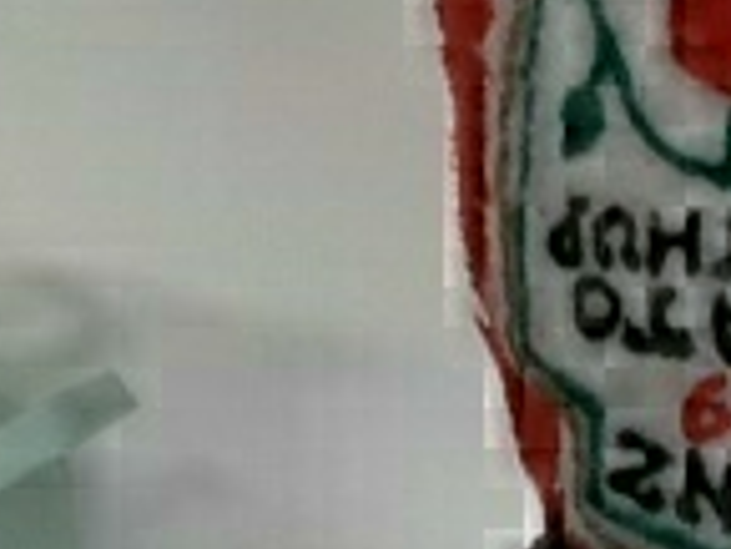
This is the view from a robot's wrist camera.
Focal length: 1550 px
[request] please estimate depth for the surface at <219, 365>
Answer in centimetres. Answer in JSON.
[reply] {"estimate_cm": 37.7}
[request] In this picture, how far from the camera is the surface at <380, 17>, in centimetres? Answer in JSON.
[reply] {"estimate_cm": 37.2}
[request] Give me the range from the camera to the surface at <340, 405>. Answer in centimetres. Answer in JSON.
[reply] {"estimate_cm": 37.3}
[request] Checking: how far is the surface at <415, 470> from the surface at <380, 17>, in centimetres? Answer in JSON.
[reply] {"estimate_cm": 10.8}
[request] Estimate the distance between the camera and the surface at <415, 470>. Answer in centimetres. Answer in JSON.
[reply] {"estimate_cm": 37.0}
[request] Find the depth of the surface at <138, 22>. Answer in centimetres. Answer in JSON.
[reply] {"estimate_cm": 37.9}
[request] I need the actual distance from the surface at <138, 22> to the surface at <219, 365>, not the on-screen one. Answer in centimetres. Answer in JSON.
[reply] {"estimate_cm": 8.4}
[request] the depth at the surface at <42, 385>, in centimetres? Answer in JSON.
[reply] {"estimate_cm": 38.1}
